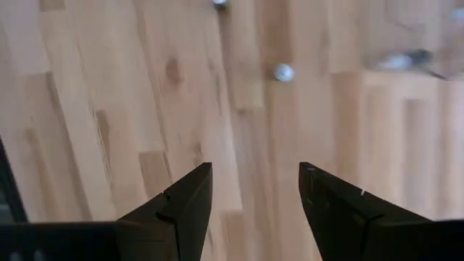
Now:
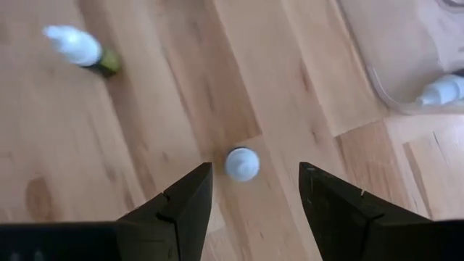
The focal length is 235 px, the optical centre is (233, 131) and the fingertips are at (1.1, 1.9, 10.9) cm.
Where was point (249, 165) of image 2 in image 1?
[287, 74]
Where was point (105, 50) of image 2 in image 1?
out of view
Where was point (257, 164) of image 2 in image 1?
[292, 75]
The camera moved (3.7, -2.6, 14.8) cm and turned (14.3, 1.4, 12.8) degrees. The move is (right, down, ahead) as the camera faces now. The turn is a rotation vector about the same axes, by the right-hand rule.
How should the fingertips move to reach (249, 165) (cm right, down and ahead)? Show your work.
Match in image 1: (287, 74)
Lens distortion: small
With the camera's turn undone = (287, 74) rotated by (-14.3, -1.4, -12.8) degrees = (272, 124)
Disparity in y = 124 - 165 = -41 px
Pixels from centre = 124 - 131 = -7 px
Depth = (focal length * move down - pixels from centre * move ahead) / disparity = (235 * (-2.6) - (-7) * 14.8) / (-41) = (-611 - (-103.6)) / (-41) = -507.4 / (-41) = 12.4 cm
Right of the camera = (x - centre x) * depth / focal length = (249 - 233) * 12.4 / 235 = 0.8 cm
Down from the camera = (y - centre y) * depth / focal length = (165 - 131) * 12.4 / 235 = 1.8 cm
From the fingertips = (right, down, depth) - fingertips = (0.8, 1.8, 12.4) - (1.1, 1.9, 10.9) = (-0.3, -0.1, 1.5) cm
Between the fingers? maybe
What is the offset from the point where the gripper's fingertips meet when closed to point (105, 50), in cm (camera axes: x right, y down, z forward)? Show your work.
Match in image 1: out of view, so can't triangulate
Depth by eye: about 13.9 cm
Right of the camera = (x - centre x) * depth / focal length = (105 - 233) * 13.9 / 235 = -7.6 cm
Down from the camera = (y - centre y) * depth / focal length = (50 - 131) * 13.9 / 235 = -4.8 cm
From the fingertips = (right, down, depth) - fingertips = (-7.6, -4.8, 13.9) - (1.1, 1.9, 10.9) = (-8.7, -6.7, 3.0) cm
Between the fingers? no
